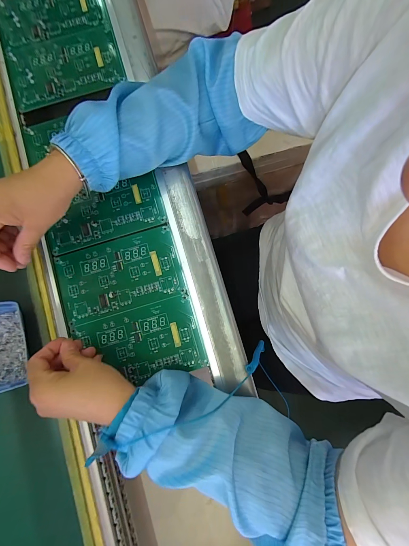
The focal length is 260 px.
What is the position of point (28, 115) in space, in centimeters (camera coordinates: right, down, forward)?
(-28.2, -25.4, 44.9)

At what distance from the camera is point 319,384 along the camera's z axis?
437mm

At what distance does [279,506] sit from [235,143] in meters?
0.43

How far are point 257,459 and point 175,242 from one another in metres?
0.28

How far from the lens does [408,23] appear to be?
6.65 inches

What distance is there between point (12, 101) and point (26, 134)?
68mm

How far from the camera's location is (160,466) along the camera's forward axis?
0.800ft

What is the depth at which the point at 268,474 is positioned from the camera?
0.787 ft

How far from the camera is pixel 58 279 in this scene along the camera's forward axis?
0.38m

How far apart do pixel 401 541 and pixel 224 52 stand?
50.0cm

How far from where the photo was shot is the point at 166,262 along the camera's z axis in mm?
368

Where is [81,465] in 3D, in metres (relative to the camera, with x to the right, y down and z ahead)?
(-0.154, 0.243, 0.323)

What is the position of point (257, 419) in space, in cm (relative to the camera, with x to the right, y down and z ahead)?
(6.1, 16.6, 27.9)

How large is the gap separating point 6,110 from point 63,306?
32.9 cm

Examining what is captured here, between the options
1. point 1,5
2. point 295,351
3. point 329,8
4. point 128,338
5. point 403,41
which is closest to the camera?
point 403,41

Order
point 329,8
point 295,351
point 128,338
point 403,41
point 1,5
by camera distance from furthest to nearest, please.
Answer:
point 1,5
point 295,351
point 128,338
point 329,8
point 403,41

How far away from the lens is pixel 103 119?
0.31 meters

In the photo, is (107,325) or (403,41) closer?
(403,41)

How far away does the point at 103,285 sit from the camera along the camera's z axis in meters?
0.37

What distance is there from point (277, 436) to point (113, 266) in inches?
11.81

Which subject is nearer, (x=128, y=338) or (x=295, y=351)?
(x=128, y=338)

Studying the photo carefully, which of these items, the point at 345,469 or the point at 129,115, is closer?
the point at 345,469

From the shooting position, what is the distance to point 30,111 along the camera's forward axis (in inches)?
17.68
